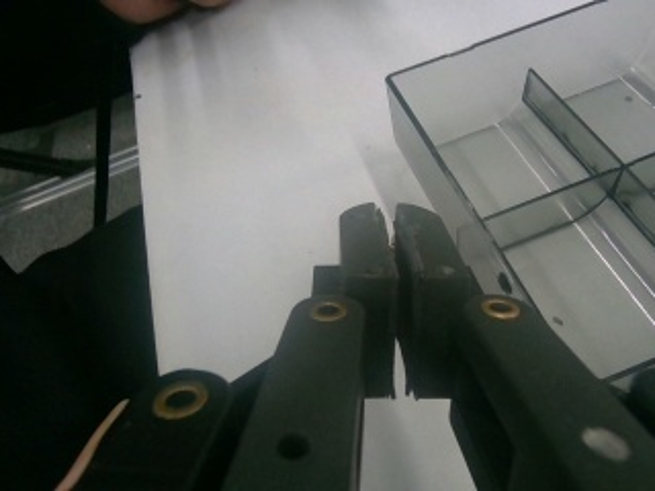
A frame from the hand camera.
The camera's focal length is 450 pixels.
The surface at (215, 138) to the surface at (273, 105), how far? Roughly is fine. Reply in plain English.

It's about 3 cm.

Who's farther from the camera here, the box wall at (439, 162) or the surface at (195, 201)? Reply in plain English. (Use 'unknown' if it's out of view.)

It would be the surface at (195, 201).

